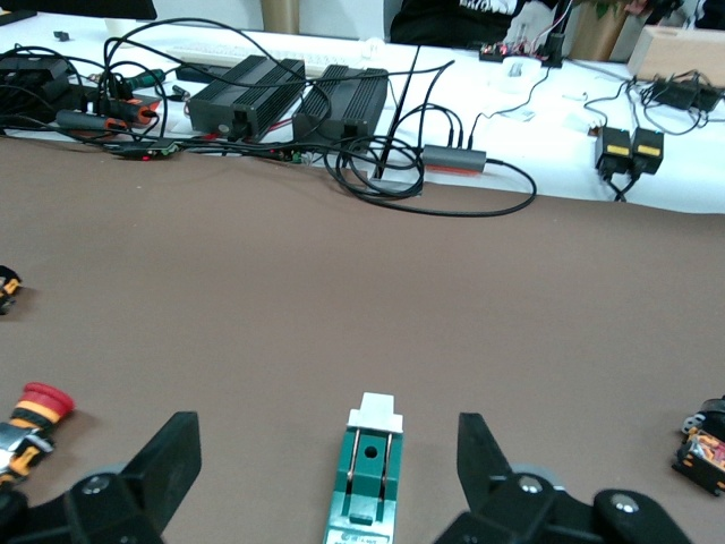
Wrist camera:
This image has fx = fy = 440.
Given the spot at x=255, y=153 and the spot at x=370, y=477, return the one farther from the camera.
the spot at x=255, y=153
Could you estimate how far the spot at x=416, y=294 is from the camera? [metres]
0.472 m
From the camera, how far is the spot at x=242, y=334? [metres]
0.422 m
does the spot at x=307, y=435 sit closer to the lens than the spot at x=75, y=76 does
yes
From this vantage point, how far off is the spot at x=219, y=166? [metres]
0.651 m
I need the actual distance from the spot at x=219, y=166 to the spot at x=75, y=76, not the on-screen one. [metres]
0.479 m
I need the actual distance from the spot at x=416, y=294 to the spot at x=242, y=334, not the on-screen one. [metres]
0.183 m
